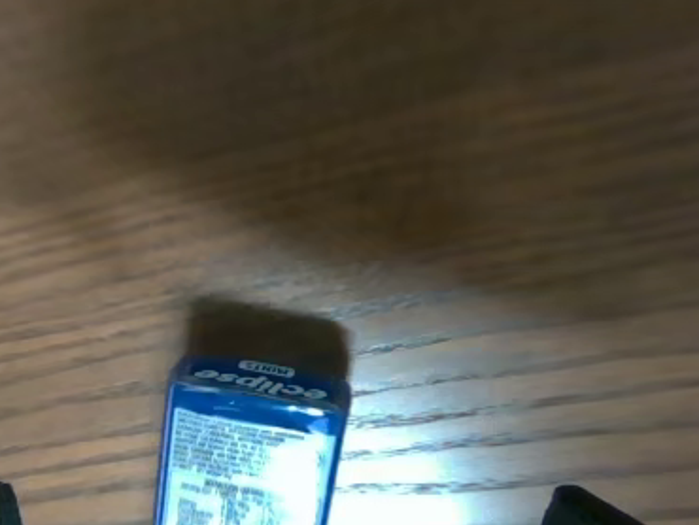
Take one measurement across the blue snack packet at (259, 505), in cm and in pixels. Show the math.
Physical span ≈ 3.7 cm
Endpoints: (159, 495), (326, 512)
Apparent span = sqrt((326 - 159)^2 + (512 - 495)^2) = 168 px
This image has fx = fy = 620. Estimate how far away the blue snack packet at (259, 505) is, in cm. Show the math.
Distance = focal length * physical span / apparent span = 620 * 3.7 / 168 = 13.7 cm
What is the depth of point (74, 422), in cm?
16.3
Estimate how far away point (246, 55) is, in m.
0.139
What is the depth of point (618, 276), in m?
0.137
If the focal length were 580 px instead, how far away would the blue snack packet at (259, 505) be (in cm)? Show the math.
Distance = focal length * physical span / apparent span = 580 * 3.7 / 168 = 12.8 cm
